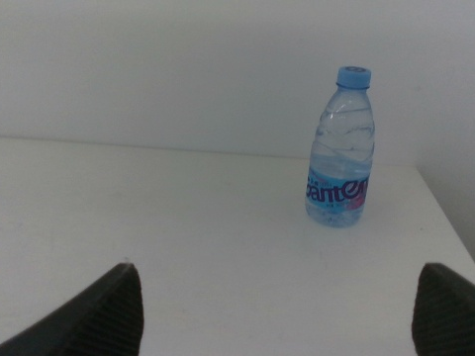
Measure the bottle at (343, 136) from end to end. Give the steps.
Actual size ≈ 16.7 cm
Endpoints: (332, 225), (353, 66)
Size in pixels = √((353 - 332)² + (225 - 66)²) = 160 px
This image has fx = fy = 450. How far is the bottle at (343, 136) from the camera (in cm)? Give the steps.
Depth = focal length · actual size / size in pixels = 450 · 16.7 / 160 = 47.0 cm
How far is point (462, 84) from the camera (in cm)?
59.2
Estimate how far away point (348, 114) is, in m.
0.440
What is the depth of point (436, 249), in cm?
47.4
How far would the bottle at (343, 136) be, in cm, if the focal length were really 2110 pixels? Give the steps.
Depth = focal length · actual size / size in pixels = 2110 · 16.7 / 160 = 220.2 cm
